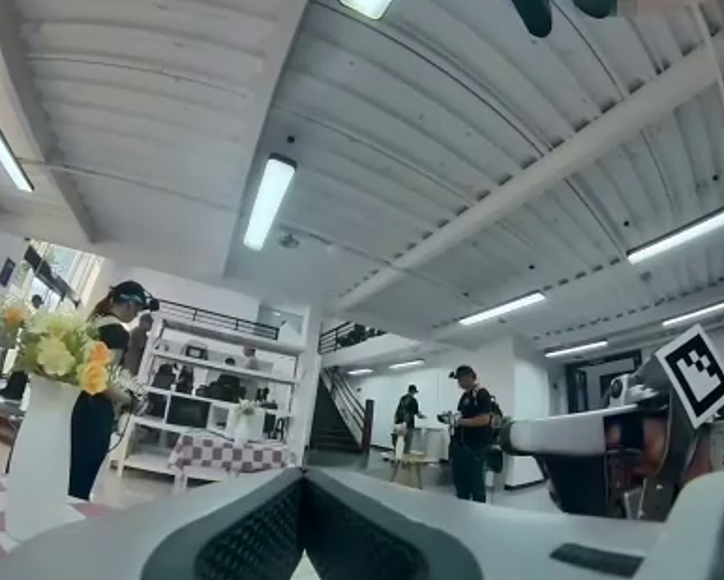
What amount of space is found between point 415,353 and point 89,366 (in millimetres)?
5622

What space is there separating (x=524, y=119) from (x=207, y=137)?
236.0 centimetres

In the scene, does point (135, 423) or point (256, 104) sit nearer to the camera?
point (256, 104)

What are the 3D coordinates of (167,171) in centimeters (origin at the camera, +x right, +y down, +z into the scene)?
(-178.9, -118.4, 223.2)

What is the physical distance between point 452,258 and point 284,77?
2602mm

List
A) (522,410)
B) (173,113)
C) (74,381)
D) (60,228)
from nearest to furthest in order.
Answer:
(74,381)
(173,113)
(60,228)
(522,410)

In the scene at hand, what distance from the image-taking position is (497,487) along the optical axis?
14.603ft

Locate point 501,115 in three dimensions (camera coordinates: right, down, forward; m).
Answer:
(0.989, -1.207, 1.783)

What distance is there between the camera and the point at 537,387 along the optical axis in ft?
17.722

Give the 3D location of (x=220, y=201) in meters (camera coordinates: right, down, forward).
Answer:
(-1.427, -0.946, 2.652)

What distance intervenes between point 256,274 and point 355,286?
1.514 m

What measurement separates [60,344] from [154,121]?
240.3 cm

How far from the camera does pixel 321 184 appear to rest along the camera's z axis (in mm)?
2484

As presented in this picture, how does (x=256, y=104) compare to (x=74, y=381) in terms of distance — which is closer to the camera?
(x=74, y=381)

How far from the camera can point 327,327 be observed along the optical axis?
19.692ft

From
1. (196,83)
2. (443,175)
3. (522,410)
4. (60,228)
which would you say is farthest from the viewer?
(522,410)

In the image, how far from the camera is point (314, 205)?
2735mm

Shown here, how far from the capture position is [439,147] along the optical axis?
6.834ft

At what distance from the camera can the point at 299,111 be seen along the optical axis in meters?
1.837

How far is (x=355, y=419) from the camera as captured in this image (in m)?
5.588

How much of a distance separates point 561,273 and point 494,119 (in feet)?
8.316

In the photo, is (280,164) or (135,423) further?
(135,423)

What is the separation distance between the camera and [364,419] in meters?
5.466
